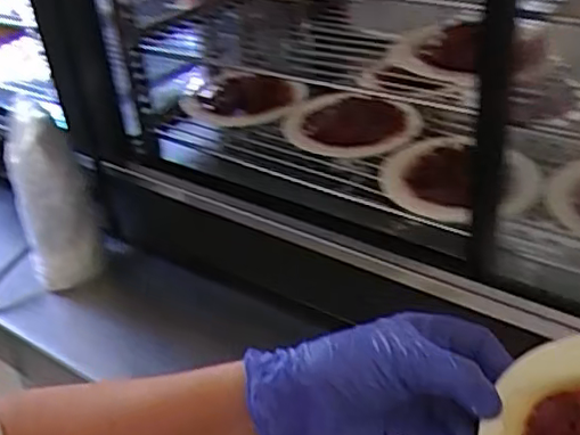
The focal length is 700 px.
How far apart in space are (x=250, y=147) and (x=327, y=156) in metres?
0.099

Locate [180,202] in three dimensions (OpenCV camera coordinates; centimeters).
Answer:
(-12.5, -1.8, 80.4)

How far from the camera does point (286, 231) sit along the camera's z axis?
0.716m

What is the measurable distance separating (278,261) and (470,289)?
220 millimetres

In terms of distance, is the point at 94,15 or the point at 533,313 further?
the point at 94,15

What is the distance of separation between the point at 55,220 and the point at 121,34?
0.743ft

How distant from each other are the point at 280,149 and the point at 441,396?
466 mm

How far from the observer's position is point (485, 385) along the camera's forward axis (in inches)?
14.30

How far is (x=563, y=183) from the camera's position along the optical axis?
2.188 ft

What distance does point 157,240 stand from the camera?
885 mm

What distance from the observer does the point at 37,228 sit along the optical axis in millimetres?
815

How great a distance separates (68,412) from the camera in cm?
41.1

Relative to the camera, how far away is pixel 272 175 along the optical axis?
0.751m

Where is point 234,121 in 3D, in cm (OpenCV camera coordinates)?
(-6.6, -11.4, 83.2)

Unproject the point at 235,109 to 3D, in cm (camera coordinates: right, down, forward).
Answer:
(-6.5, -12.9, 84.1)

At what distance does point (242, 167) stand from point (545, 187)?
0.317 meters

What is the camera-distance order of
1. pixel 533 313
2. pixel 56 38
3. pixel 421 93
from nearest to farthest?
pixel 533 313 < pixel 421 93 < pixel 56 38

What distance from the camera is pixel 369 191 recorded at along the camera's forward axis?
0.697 m

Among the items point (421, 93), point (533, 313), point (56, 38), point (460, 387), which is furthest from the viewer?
point (56, 38)

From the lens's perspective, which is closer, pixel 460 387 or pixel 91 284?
pixel 460 387

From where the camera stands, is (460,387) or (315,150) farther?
(315,150)

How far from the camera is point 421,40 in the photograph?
0.745m

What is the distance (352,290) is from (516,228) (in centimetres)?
16.8
